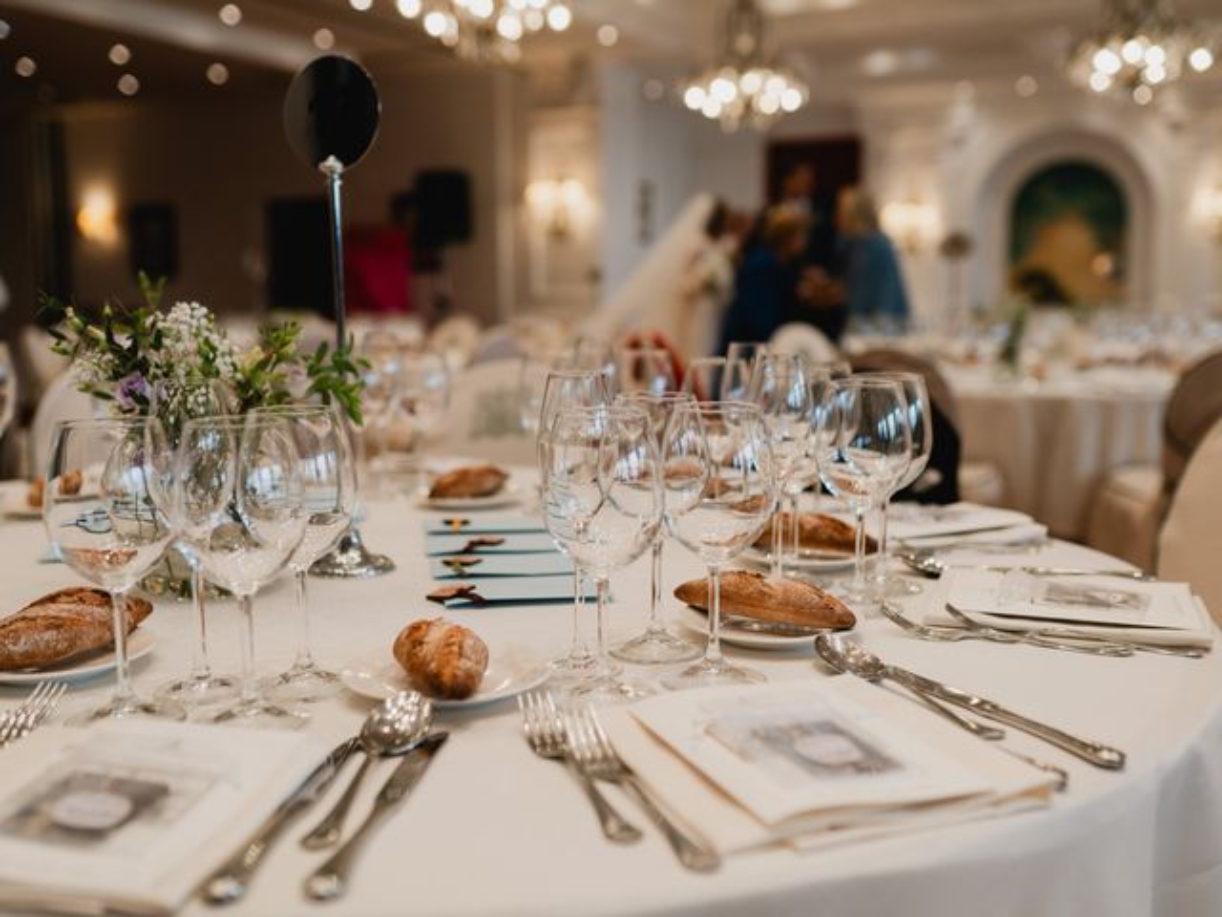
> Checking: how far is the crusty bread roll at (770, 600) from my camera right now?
1.33 m
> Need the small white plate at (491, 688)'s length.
0.14 m
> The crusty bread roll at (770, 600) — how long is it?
0.12 m
